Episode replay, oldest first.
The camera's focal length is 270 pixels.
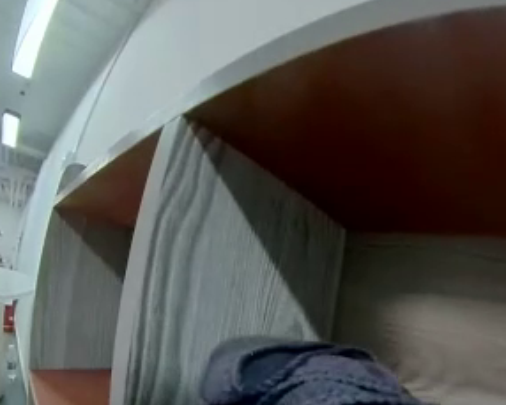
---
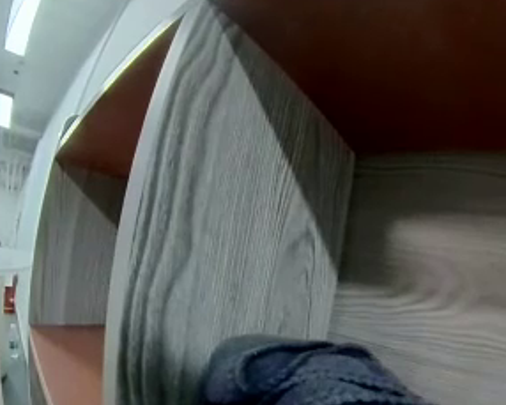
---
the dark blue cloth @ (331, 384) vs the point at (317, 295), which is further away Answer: the point at (317, 295)
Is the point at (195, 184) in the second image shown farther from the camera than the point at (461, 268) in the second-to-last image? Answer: no
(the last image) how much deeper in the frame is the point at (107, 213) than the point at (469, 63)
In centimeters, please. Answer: 26.4 centimetres
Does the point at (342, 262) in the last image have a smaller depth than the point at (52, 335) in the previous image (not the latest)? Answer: yes
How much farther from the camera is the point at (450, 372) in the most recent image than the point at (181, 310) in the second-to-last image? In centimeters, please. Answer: 2.0 centimetres
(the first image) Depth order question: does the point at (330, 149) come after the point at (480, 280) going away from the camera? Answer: no
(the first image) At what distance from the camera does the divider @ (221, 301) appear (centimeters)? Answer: 9.4 centimetres
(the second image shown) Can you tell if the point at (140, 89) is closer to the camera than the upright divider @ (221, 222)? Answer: no
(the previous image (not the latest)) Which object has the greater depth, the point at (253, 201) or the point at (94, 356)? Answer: the point at (94, 356)
